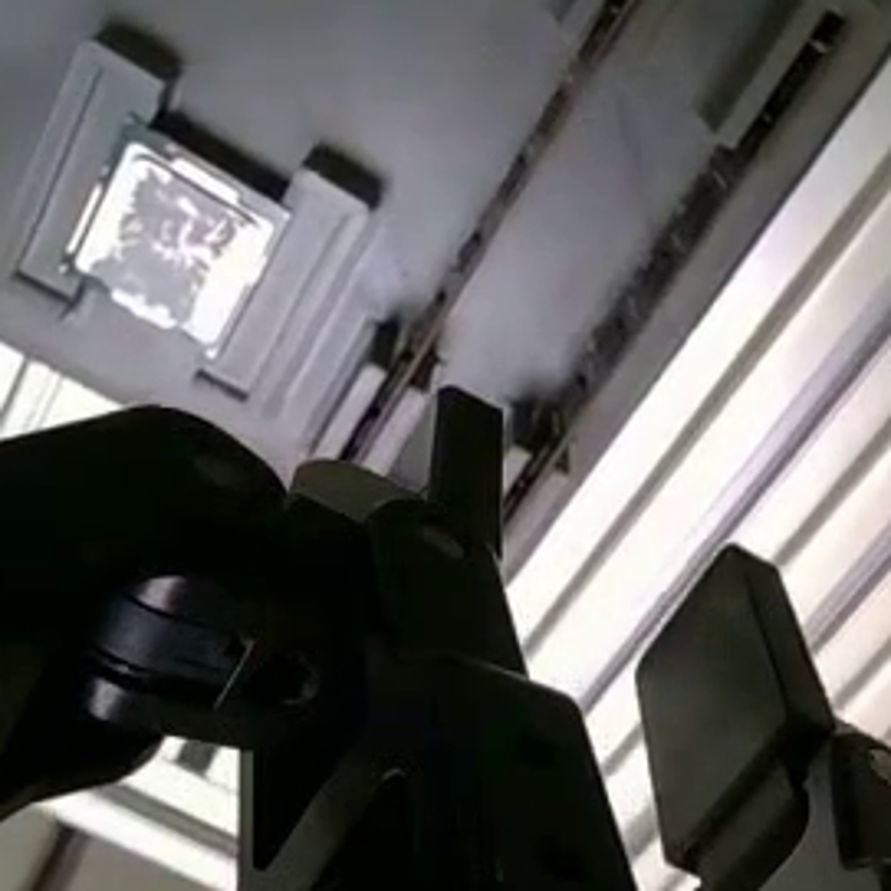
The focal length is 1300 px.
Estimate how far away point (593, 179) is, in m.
0.273
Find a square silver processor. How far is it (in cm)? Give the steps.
Position in the image: (175, 238)
Endpoints: (93, 195), (254, 285)
Size in the image = √((254 − 93)² + (285 − 195)²) = 184 px
Physical size ≈ 3.7 cm
Distance = focal length × physical size / size in the image = 1300 × 3.7 / 184 = 26.1 cm
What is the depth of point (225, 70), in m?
0.264
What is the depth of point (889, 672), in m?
0.341
